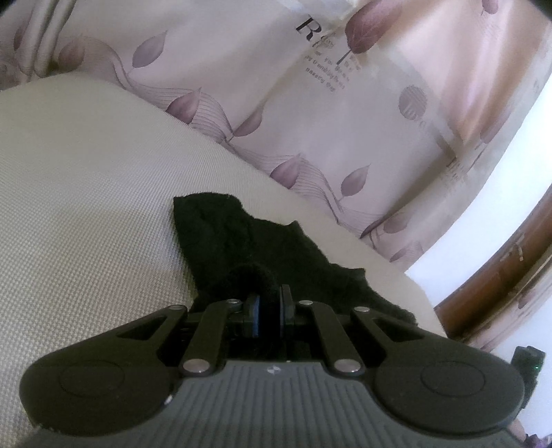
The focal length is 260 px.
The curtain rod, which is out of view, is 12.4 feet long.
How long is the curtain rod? The curtain rod is 12.4 feet long.
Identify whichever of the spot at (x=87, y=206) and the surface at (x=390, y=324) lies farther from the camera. spot at (x=87, y=206)
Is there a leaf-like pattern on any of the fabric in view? Yes, the pinkish fabric toward the back has a leaf-like pattern.
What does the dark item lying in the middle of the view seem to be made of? It seems to be made of soft black fabric.
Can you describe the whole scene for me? A crumpled black cloth lies on a plain, pale fabric surface, with the dark jaws of a gripper reaching over it from the bottom of the view. Behind it is a bulky pinkish fabric with stripes and leaf-like shapes. The corners on the right are dark.
